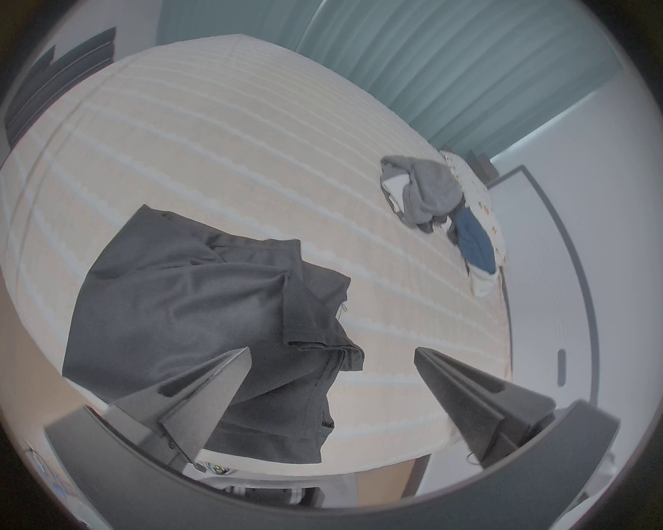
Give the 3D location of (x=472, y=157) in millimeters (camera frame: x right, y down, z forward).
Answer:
(1235, -937, 1136)

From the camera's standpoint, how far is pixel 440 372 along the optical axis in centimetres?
6.4

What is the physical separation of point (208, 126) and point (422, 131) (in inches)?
60.70

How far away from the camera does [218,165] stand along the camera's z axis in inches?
8.34

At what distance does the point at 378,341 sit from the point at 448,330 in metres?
0.23

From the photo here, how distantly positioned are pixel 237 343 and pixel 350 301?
154mm

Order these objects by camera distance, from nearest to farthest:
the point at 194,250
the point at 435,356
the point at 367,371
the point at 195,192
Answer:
the point at 435,356 < the point at 194,250 < the point at 195,192 < the point at 367,371

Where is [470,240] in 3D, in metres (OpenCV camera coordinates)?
(0.446, -0.080, 0.474)

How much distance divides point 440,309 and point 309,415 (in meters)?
0.34

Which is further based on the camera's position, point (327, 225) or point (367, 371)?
point (327, 225)

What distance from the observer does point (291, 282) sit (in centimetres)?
20.2

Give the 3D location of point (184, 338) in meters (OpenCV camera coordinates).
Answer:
(-0.137, 0.069, 0.132)

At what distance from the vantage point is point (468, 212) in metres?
0.46

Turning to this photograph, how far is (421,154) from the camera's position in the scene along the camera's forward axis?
2.283 feet

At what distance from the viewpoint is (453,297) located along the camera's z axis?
1.322ft

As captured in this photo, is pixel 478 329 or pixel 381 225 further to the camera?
pixel 478 329

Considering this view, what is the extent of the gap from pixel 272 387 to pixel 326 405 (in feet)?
0.26

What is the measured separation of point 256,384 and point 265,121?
43.2 centimetres

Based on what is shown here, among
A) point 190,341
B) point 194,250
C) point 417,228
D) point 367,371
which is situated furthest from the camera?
point 417,228

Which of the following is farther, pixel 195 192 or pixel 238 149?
pixel 238 149

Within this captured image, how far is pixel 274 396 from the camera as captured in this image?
151 mm

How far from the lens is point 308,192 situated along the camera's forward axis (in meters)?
0.28

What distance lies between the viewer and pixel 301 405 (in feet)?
0.53
